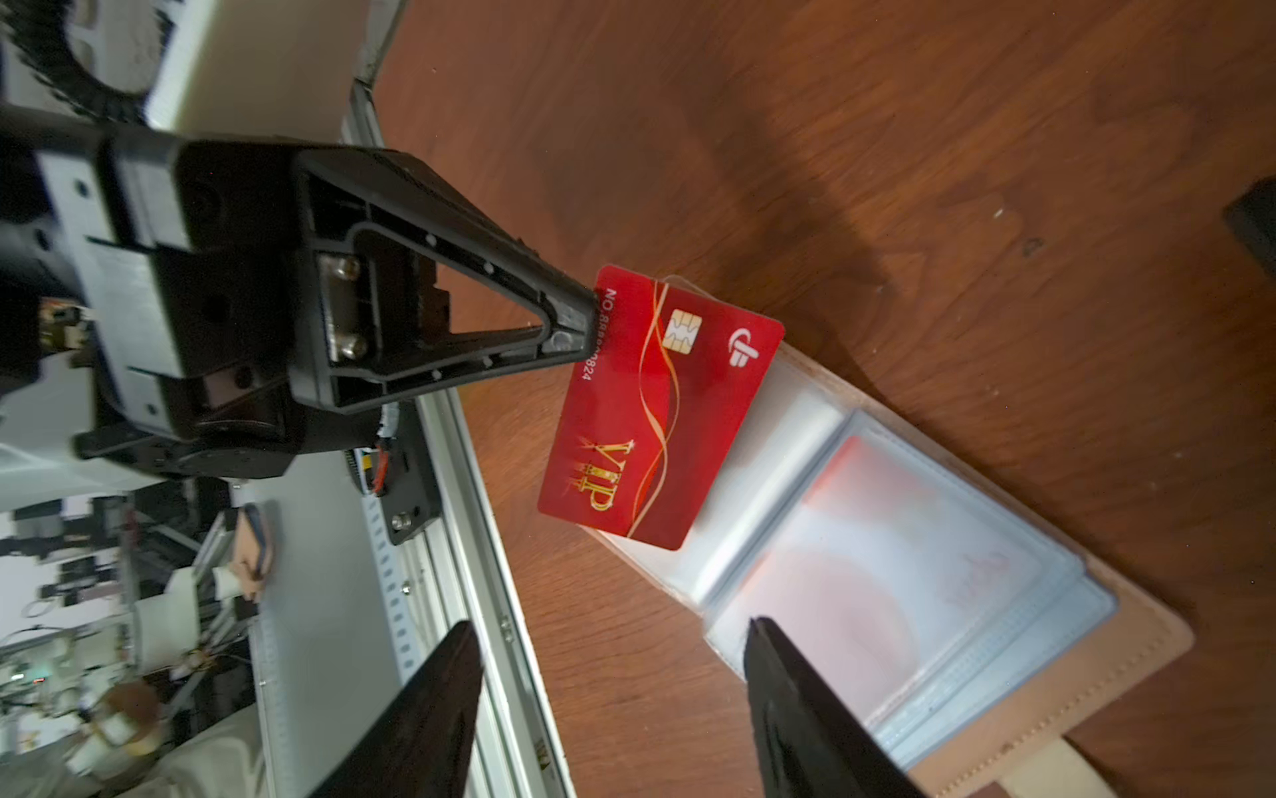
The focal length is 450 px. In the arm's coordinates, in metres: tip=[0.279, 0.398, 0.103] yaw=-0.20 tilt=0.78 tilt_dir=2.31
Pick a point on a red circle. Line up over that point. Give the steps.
Red circle: at (834, 618)
Where the gripper would land: (757, 528)
Gap right in the picture: about 0.026 m
Gap up in the picture: about -0.023 m
Picture right, in the arm's axes = (cos(yaw), sin(yaw)) = (cos(-0.20), sin(-0.20)) = (0.980, -0.199)
Picture up, in the arm's axes = (-sin(yaw), cos(yaw)) = (0.199, 0.980)
Move = gap right * picture right + gap up * picture up = 0.026 * (0.980, -0.199) + (-0.023) * (0.199, 0.980) = (0.021, -0.028) m
New position = tip + move = (0.279, 0.398) + (0.021, -0.028) = (0.300, 0.370) m
Length of the move = sqrt(0.021^2 + (-0.028)^2) = 0.035 m
Already lined up (within 0.02 m)? 0.035 >= 0.02, so no
